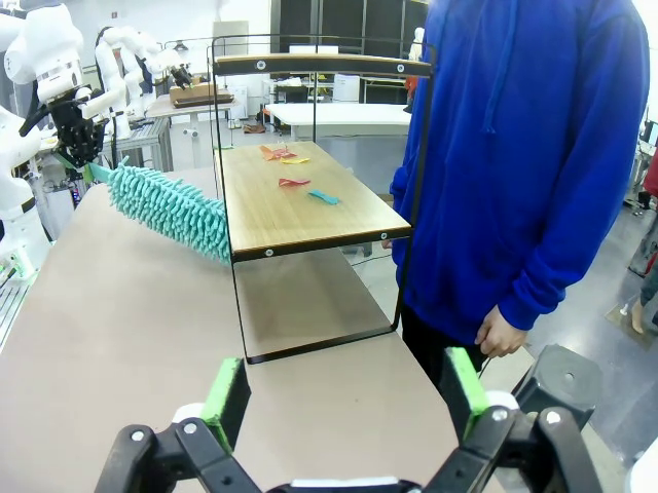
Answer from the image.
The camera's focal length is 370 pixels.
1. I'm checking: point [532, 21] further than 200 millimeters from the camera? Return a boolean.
true
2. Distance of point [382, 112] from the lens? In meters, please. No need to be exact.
roughly 2.10 meters
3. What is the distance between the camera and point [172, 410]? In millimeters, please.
roughly 368 millimeters
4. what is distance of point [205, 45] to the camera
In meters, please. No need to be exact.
roughly 5.15 meters
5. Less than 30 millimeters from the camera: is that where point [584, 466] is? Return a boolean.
false
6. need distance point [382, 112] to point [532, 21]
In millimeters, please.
roughly 1867 millimeters
